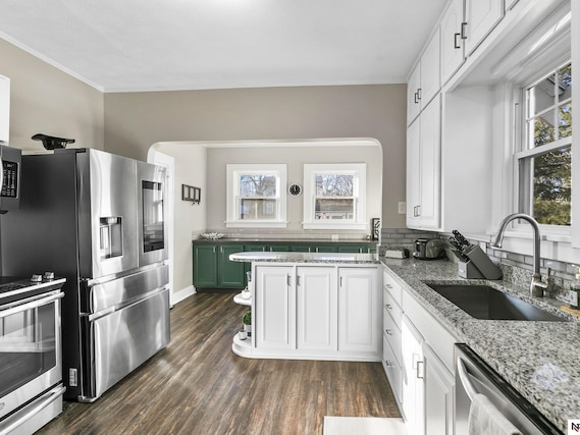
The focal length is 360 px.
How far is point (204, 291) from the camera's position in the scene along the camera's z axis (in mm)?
5878

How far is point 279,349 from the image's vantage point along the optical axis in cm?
316

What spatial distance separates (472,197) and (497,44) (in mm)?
1009

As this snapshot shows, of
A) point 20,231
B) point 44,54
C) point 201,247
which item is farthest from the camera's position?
point 201,247

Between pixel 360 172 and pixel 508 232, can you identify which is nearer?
pixel 508 232

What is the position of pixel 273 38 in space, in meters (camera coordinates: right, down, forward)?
(-0.12, -1.34, 2.68)

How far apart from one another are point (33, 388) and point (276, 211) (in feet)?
14.7

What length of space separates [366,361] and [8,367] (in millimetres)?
2460

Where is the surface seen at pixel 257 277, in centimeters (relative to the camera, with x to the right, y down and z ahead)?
(-28, 53, 316)

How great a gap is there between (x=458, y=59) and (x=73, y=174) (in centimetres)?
253

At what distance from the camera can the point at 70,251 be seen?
2.45 m

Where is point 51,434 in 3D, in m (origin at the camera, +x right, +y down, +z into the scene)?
(-1.38, 1.26, 2.13)

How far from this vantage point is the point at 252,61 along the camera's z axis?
3106 mm

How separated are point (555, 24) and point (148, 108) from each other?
349 centimetres

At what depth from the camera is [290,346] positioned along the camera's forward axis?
314 centimetres

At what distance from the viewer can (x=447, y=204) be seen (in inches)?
93.5

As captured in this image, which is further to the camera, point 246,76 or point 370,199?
point 370,199

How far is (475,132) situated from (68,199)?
275 centimetres

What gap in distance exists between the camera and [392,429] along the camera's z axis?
2.12m

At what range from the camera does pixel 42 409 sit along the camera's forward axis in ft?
7.06

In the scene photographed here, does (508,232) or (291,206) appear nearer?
(508,232)

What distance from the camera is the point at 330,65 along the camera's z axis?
314cm

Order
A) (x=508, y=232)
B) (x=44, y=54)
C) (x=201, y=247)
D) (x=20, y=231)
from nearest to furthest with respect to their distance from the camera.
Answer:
(x=508, y=232) → (x=20, y=231) → (x=44, y=54) → (x=201, y=247)
